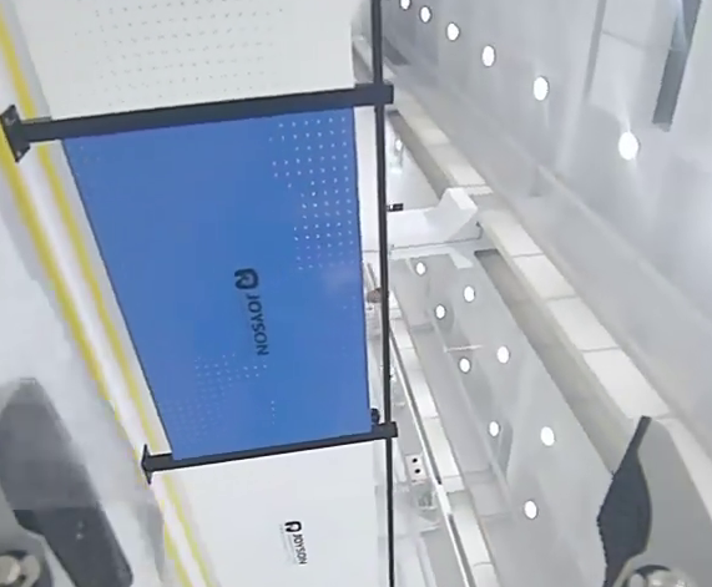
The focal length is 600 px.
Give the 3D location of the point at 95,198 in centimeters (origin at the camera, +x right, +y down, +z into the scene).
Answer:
(-88.1, -32.1, 206.7)

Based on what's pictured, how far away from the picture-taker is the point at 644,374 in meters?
6.48

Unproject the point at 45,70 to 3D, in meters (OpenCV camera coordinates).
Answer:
(-0.935, -0.670, 1.878)

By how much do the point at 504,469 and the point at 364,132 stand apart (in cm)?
606.4

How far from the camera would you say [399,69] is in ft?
30.71

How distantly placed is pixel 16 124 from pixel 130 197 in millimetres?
389

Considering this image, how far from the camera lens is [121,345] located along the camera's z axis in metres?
2.35

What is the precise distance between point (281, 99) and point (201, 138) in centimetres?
28.8

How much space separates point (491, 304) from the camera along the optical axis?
25.850ft

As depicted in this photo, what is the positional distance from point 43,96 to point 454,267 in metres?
6.65

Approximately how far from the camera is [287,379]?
99.34 inches

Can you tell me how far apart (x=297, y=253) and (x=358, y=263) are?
0.23m

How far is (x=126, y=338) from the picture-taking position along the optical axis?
7.675 ft

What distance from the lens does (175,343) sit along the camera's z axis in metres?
2.38

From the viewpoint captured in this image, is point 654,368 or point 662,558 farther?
point 654,368

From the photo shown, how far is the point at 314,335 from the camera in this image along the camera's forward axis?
2435mm

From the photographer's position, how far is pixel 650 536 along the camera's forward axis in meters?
0.09

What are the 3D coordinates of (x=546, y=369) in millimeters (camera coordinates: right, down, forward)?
(2304, 910, 7165)

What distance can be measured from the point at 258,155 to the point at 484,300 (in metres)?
6.23
